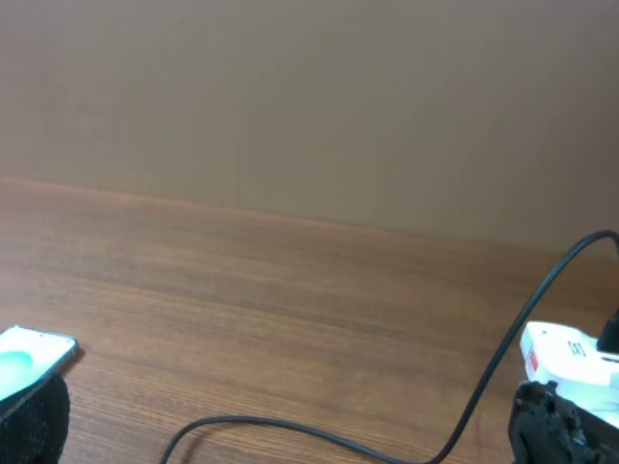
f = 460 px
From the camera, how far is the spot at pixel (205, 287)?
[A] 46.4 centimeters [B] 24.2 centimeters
A
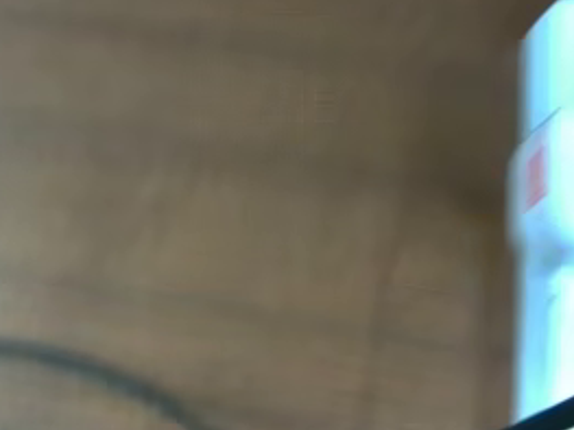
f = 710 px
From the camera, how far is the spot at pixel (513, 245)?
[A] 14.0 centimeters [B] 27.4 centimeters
B
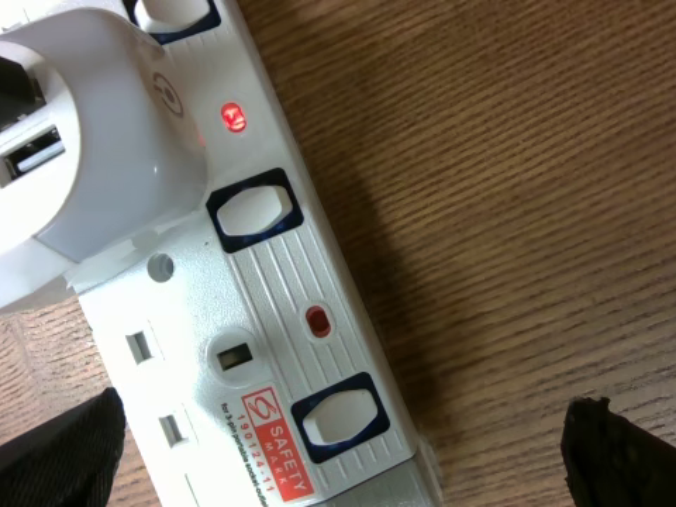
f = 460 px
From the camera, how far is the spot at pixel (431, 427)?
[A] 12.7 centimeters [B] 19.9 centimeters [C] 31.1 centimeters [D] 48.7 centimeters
A
